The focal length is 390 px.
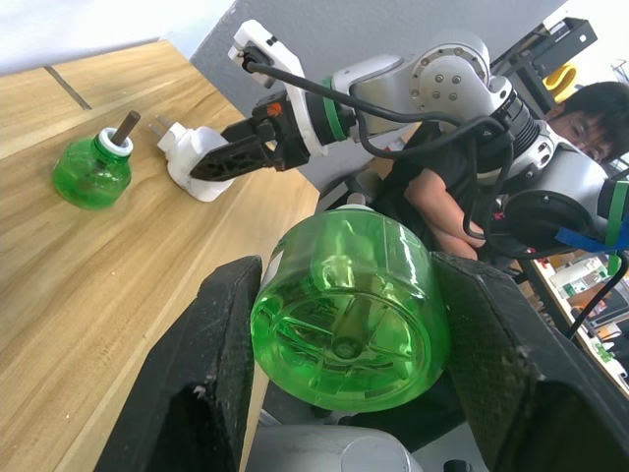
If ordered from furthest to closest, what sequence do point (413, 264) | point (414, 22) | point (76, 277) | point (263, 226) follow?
1. point (414, 22)
2. point (263, 226)
3. point (76, 277)
4. point (413, 264)

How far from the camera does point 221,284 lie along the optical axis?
81mm

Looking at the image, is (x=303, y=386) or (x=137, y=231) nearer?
(x=303, y=386)

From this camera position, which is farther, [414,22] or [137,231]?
[414,22]

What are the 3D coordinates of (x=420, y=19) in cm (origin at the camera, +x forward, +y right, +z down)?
(67.8, 18.7, -37.8)

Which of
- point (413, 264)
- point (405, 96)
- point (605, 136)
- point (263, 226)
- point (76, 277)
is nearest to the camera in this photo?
point (413, 264)

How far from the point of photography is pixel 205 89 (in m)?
0.497

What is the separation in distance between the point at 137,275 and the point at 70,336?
0.197 feet

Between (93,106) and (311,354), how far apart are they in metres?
0.345

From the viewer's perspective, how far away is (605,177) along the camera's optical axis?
0.305 m

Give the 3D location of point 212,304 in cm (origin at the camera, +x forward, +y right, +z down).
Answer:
(7.4, -1.9, 1.3)

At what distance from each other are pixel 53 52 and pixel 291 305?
15.32 inches

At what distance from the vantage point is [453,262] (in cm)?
9.0

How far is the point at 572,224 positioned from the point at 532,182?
44 millimetres

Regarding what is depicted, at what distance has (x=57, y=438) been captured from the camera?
18.4 centimetres

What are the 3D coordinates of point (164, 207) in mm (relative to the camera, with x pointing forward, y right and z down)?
(319, -122, -22)

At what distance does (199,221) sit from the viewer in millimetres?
340

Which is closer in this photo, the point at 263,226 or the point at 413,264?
the point at 413,264

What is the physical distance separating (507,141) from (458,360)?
0.257 meters

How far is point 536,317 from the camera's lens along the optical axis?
0.065 m

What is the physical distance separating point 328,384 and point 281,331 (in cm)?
1.8

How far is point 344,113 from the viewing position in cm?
30.3

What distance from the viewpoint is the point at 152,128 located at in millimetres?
371
